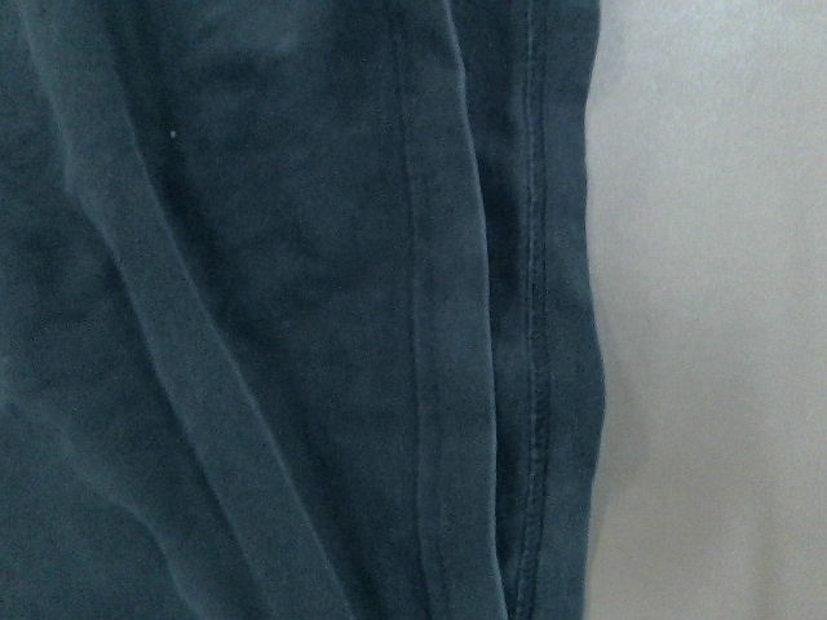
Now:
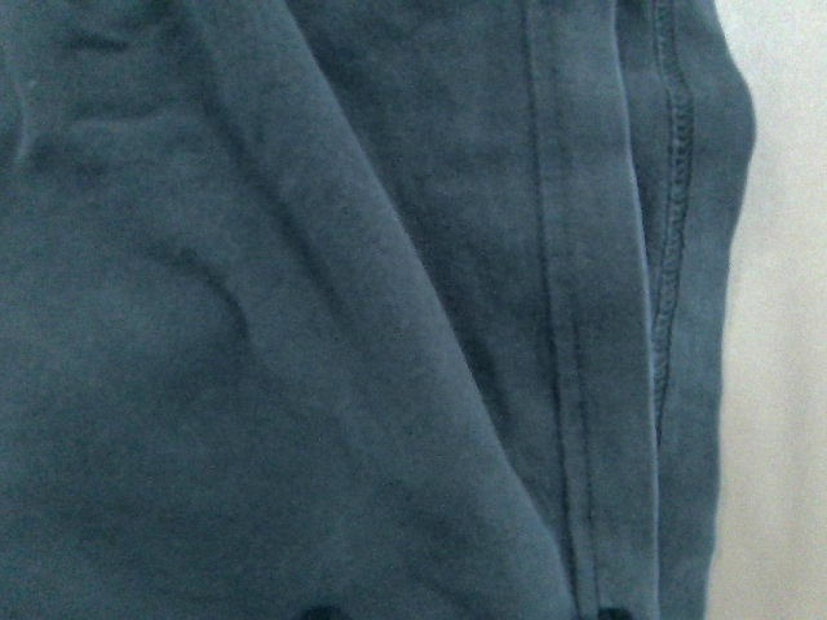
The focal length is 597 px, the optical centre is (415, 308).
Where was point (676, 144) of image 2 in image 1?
[534, 416]
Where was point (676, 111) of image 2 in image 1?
[534, 388]
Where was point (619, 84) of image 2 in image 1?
[484, 365]
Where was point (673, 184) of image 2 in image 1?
[533, 448]
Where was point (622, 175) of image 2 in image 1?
[480, 450]
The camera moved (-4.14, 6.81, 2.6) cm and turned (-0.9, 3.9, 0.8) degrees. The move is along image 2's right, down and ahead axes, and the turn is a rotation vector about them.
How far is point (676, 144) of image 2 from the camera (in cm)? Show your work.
Same point in image 1: (534, 416)
Lens distortion: small
Corrected for the turn = (534, 416) rotated by (0.9, -3.9, -0.8) degrees = (493, 404)
Parallax in y = 404 - 144 = 260 px
Pixels from centre = 404 - 308 = 96 px
Depth = (focal length × move down - pixels from centre × move ahead) / parallax = (597 × 6.81 - 96 × 2.6) / 260 = (4065.57 - 249.6) / 260 = 3815.97 / 260 = 14.7 cm
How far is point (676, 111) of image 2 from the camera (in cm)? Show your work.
Same point in image 1: (534, 388)
Lens distortion: small
Corrected for the turn = (534, 388) rotated by (0.9, -3.9, -0.8) degrees = (493, 376)
Parallax in y = 376 - 111 = 265 px
Pixels from centre = 376 - 308 = 68 px
Depth = (focal length × move down - pixels from centre × move ahead) / parallax = (597 × 6.81 - 68 × 2.6) / 265 = (4065.57 - 176.8) / 265 = 3888.77 / 265 = 14.7 cm
